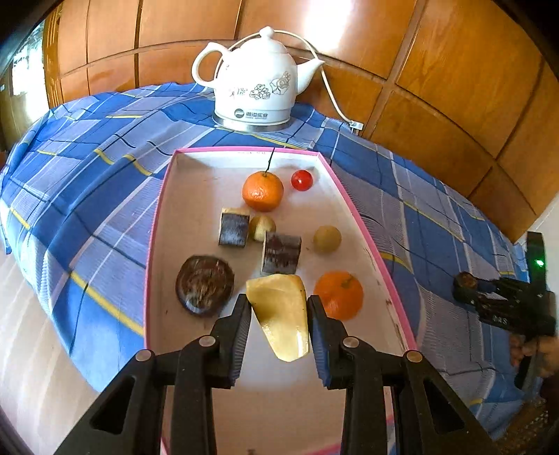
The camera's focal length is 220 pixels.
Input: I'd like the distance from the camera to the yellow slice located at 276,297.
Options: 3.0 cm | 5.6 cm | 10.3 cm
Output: 10.3 cm
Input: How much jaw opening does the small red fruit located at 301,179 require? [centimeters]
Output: 2.6 cm
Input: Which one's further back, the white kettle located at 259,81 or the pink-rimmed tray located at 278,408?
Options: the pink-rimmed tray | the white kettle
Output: the white kettle
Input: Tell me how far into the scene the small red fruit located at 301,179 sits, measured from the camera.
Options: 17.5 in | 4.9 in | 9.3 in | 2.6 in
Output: 9.3 in
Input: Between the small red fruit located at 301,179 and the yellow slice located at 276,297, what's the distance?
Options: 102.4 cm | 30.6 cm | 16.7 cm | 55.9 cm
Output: 16.7 cm
